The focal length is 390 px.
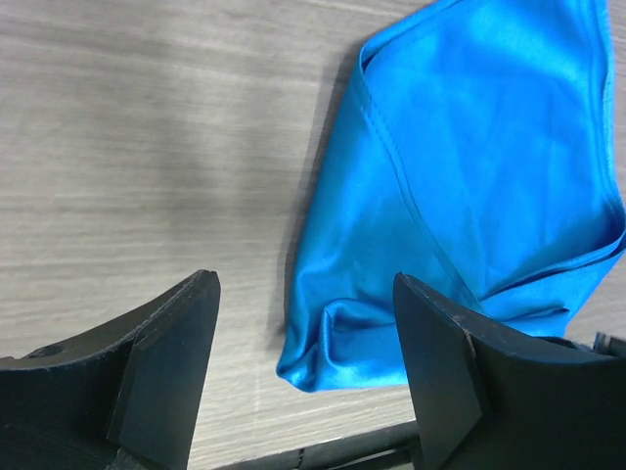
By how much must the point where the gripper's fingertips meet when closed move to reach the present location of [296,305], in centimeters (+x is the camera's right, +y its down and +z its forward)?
(-0.6, 1.9, 6.1)

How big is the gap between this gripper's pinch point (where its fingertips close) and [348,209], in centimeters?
6.7

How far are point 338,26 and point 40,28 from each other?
0.122 m

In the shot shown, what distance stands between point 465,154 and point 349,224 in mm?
85

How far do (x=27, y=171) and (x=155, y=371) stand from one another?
0.114 metres

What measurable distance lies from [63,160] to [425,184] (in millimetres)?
182

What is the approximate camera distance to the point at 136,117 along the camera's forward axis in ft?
0.526

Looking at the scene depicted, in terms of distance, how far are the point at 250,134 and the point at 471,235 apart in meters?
0.158

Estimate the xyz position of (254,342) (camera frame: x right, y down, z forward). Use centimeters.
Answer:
(-3.3, 5.9, 21.5)

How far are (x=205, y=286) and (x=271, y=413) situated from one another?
0.138m

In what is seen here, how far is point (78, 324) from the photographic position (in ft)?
0.576

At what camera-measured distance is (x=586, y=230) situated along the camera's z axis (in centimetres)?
29.2

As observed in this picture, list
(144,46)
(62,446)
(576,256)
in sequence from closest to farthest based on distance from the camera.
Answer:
(62,446) < (144,46) < (576,256)

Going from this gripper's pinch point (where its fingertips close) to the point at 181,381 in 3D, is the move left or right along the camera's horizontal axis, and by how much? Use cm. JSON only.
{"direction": "left", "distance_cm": 3.4}

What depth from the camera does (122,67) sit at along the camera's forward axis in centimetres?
15.3

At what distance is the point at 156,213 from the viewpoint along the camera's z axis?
0.175 m

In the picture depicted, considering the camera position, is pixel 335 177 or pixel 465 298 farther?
pixel 465 298

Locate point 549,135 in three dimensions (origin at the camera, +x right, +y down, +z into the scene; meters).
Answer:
(0.156, -0.067, 0.252)

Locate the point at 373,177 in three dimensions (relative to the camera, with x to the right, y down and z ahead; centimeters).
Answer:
(3.2, -3.2, 20.6)

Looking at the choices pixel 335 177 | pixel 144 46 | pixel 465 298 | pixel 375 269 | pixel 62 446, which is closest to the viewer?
pixel 62 446

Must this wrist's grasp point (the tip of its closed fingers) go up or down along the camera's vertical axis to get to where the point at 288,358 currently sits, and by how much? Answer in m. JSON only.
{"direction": "down", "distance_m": 0.050}

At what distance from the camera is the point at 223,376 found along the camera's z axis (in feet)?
0.701

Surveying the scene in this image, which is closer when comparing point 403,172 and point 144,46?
point 144,46

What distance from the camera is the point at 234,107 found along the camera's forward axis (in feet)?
0.570

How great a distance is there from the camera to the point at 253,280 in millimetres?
203

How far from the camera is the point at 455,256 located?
0.820ft

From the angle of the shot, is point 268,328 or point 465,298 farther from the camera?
point 465,298
